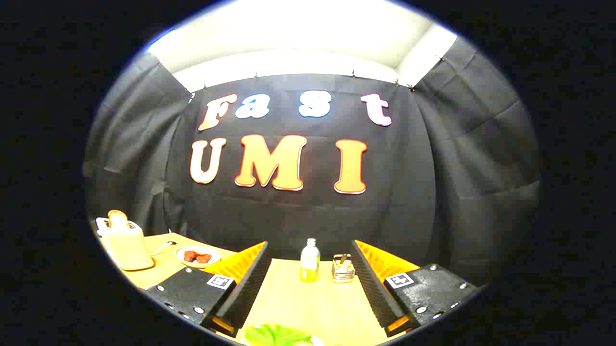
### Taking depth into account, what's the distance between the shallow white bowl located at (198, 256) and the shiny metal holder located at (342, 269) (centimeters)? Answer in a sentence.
The actual distance between the shallow white bowl located at (198, 256) and the shiny metal holder located at (342, 269) is close to 54.2 cm.

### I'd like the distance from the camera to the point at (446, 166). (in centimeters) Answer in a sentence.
In camera coordinates, the point at (446, 166) has a depth of 64.9 cm.

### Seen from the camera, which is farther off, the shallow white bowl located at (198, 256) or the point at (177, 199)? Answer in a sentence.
Ranking the shallow white bowl located at (198, 256) and the point at (177, 199) by depth, the farther comes out as the point at (177, 199).

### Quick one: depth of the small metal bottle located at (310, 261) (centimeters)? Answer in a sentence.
From the lens, the small metal bottle located at (310, 261) is about 39.8 cm away.

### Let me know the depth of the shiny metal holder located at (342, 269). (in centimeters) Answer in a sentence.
The distance between the camera and the shiny metal holder located at (342, 269) comes out to 41.0 cm.

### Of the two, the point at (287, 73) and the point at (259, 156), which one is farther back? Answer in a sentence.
For the point at (287, 73) versus the point at (259, 156), the deeper object is the point at (287, 73).

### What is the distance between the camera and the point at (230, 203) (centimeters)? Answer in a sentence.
In camera coordinates, the point at (230, 203) has a depth of 79.2 cm.

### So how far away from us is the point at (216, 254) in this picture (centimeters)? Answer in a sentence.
Measured from the camera, the point at (216, 254) is 48.8 cm away.

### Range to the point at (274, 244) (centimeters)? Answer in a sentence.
Looking through the camera, the point at (274, 244) is about 74.6 cm away.

